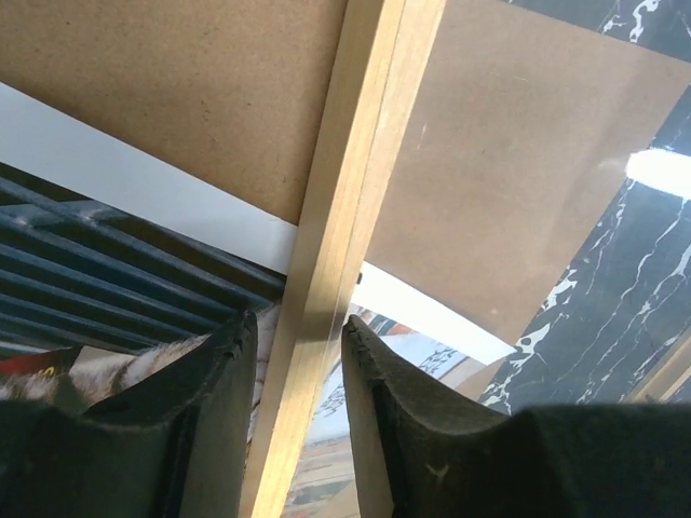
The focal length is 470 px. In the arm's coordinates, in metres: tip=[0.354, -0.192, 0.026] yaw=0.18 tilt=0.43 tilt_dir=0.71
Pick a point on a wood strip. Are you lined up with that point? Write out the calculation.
Wood strip: at (388, 37)
Where the gripper would land: (297, 318)
Offset right in the image ≈ 0.022 m
Offset up in the image ≈ 0.082 m
Image right, in the arm's axes = (cos(yaw), sin(yaw)) = (cos(0.18), sin(0.18)) = (0.984, 0.179)
Image up, in the arm's axes = (-sin(yaw), cos(yaw)) = (-0.179, 0.984)
Move = offset right × image right + offset up × image up = 0.022 × (0.984, 0.179) + 0.082 × (-0.179, 0.984) = (0.007, 0.085) m
Goal = tip + move = (0.354, -0.192) + (0.007, 0.085) = (0.361, -0.107) m
Distance to move = √(0.007² + 0.085²) = 0.085 m
Lined up (within 0.02 m)? 0.085 ≥ 0.02, so no
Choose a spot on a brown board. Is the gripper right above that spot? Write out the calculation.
Brown board: at (546, 97)
Where the gripper would land: (297, 318)
Offset right in the image ≈ 0.087 m
Offset up in the image ≈ 0.058 m
Image right, in the arm's axes = (cos(yaw), sin(yaw)) = (cos(0.18), sin(0.18)) = (0.984, 0.179)
Image up, in the arm's axes = (-sin(yaw), cos(yaw)) = (-0.179, 0.984)
Move = offset right × image right + offset up × image up = 0.087 × (0.984, 0.179) + 0.058 × (-0.179, 0.984) = (0.075, 0.073) m
Goal = tip + move = (0.354, -0.192) + (0.075, 0.073) = (0.429, -0.119) m
Distance to move = √(0.075² + 0.073²) = 0.105 m
Lined up (within 0.02 m)? 0.105 ≥ 0.02, so no
